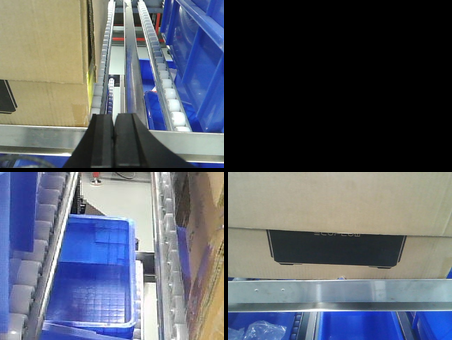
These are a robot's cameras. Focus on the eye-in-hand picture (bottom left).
From the camera, how far is the point at column 219, row 210?
1. 1.3 in 2. 2.7 in 3. 11.4 in 4. 5.5 in

3. 11.4 in

Seen from the camera, which is farther off, the point at column 221, row 221 or the point at column 179, row 254?
1. the point at column 179, row 254 2. the point at column 221, row 221

1. the point at column 179, row 254

So how far away from us is the point at column 17, row 203 in this picture?
1. 13.7 in 2. 28.4 in

1. 13.7 in

